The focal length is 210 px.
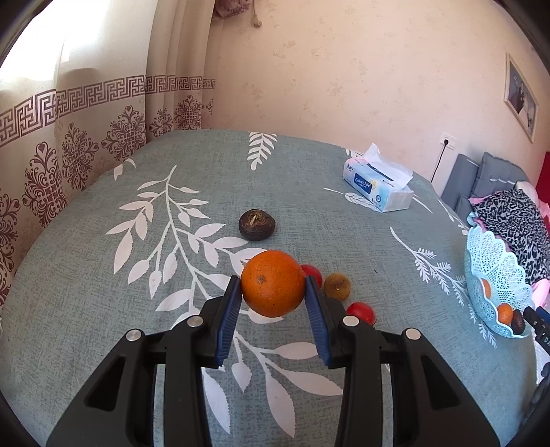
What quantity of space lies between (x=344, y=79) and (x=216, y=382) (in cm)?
122.1

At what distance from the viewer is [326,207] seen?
12.00 inches

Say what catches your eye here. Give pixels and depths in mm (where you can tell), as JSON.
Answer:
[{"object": "dark round fruit", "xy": [257, 225], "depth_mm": 226}, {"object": "small brownish fruit", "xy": [339, 285], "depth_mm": 177}, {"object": "red fruit", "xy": [313, 273]}, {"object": "leaf-print tablecloth", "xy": [103, 309], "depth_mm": 127}, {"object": "blue lattice basket", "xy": [495, 261]}]

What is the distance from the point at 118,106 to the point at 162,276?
1.332 feet

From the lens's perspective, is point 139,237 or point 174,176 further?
point 174,176

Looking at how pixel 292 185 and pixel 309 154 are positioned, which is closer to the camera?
pixel 292 185

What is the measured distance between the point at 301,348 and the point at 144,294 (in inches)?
5.48

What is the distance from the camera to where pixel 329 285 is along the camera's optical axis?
181mm

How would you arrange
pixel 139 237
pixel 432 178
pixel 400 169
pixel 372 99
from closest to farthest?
pixel 139 237 → pixel 400 169 → pixel 372 99 → pixel 432 178

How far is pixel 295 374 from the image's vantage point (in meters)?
0.128

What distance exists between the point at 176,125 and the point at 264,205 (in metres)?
0.589

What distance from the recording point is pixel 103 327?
116mm

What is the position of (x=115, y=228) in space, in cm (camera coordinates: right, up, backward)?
(-17.9, -0.1, -19.4)

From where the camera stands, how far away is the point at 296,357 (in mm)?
140

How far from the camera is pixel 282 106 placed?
95.7 centimetres

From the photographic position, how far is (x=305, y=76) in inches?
33.79

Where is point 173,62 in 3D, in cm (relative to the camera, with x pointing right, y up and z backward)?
(-27.0, 44.7, -39.8)

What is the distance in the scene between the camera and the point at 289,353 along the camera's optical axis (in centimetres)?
14.2
